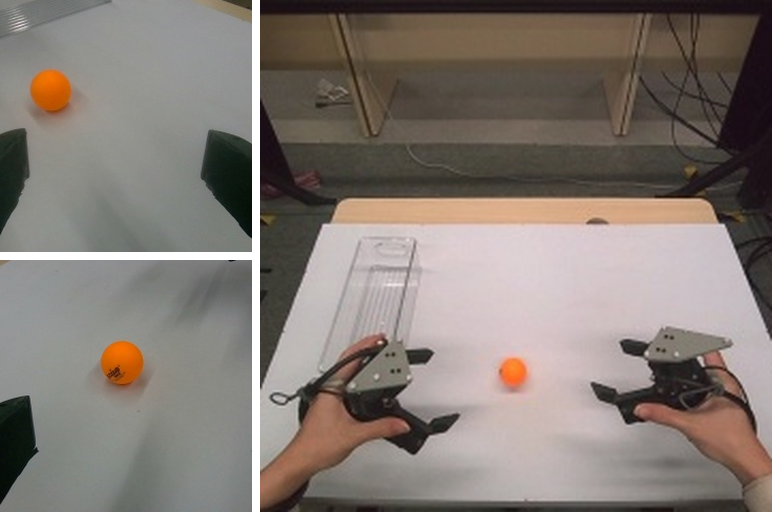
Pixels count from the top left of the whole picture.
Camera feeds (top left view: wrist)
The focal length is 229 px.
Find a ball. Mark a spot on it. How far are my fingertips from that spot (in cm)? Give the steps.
Where the fingertips would meet: at (112, 139), depth: about 11.2 cm
Ball: at (50, 90), depth: about 21.4 cm
Forward = object depth - fingertip depth = 21.4 - 11.2 = 10.2 cm
Right of the fingertips: about -4.9 cm
Down from the fingertips: about -3.9 cm
Total distance = sqrt(forward^2 + right^2 + down^2) = sqrt(10.2^2 + (-4.9)^2 + (-3.9)^2) = 12.0 cm
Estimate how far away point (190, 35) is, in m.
0.334
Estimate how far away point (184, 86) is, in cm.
26.1
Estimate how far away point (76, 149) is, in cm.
20.9
